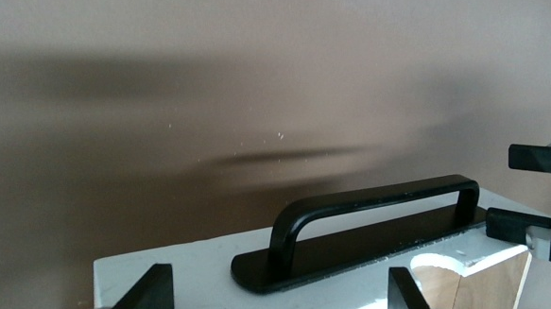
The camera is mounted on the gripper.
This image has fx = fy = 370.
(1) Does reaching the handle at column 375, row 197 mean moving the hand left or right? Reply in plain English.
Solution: In the photo, the handle at column 375, row 197 is found to the right of the gripper.
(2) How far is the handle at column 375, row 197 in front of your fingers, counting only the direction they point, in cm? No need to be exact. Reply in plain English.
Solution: Looking down the gripper's axis, the fingertips are behind the handle at column 375, row 197 by 7 cm.
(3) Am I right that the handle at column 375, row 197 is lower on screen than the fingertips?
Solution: No.
